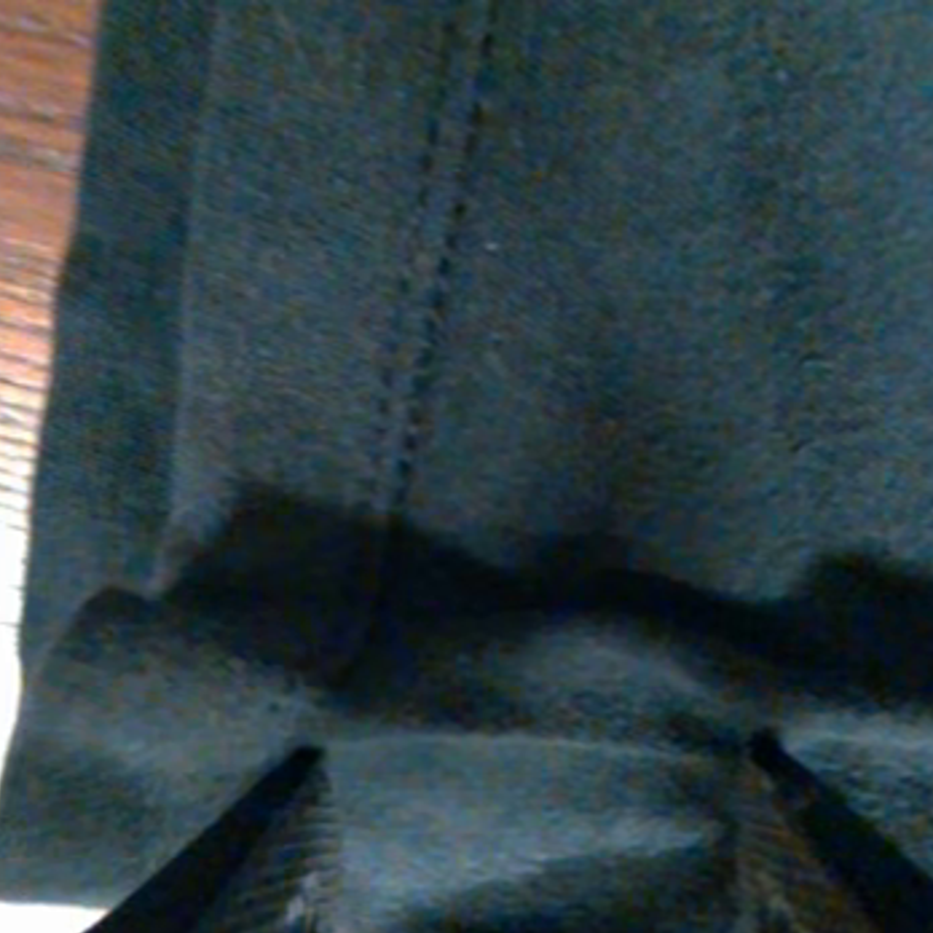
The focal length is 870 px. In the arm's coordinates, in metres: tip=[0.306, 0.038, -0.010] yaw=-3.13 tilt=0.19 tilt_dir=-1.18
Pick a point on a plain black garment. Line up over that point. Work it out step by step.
Plain black garment: at (711, 371)
Where the gripper would land: (535, 786)
Error right in the image ≈ 0.017 m
Error up in the image ≈ 0.046 m
Image right, in the arm's axes = (cos(yaw), sin(yaw)) = (cos(-3.13), sin(-3.13)) = (-1.000, -0.012)
Image up, in the arm's axes = (-sin(yaw), cos(yaw)) = (0.012, -1.000)
Move = error right × image right + error up × image up = 0.017 × (-1.000, -0.012) + 0.046 × (0.012, -1.000) = (-0.016, -0.046) m
Goal = tip + move = (0.306, 0.038) + (-0.016, -0.046) = (0.290, -0.008) m
Distance to move = √((-0.016)² + (-0.046)²) = 0.049 m
Lined up before moving (within 0.02 m)? 0.049 ≥ 0.02, so no
